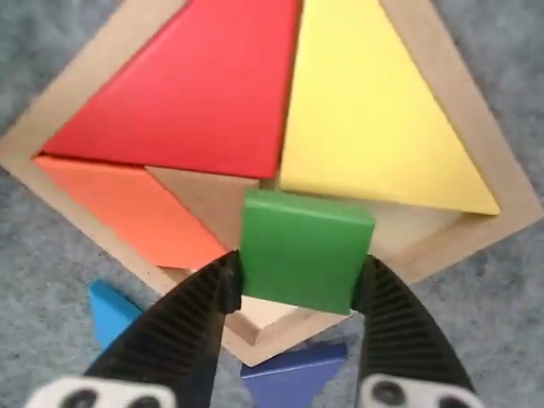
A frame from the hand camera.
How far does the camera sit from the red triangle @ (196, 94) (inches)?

Approx. 4.2 in.

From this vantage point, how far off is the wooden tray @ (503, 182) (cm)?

Approx. 11.8 cm.

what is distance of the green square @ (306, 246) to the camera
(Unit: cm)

Approx. 11.3 cm.

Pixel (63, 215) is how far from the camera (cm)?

Approx. 12.8 cm.

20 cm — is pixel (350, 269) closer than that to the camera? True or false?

True.

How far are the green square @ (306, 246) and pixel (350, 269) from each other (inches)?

Approx. 0.6 in.

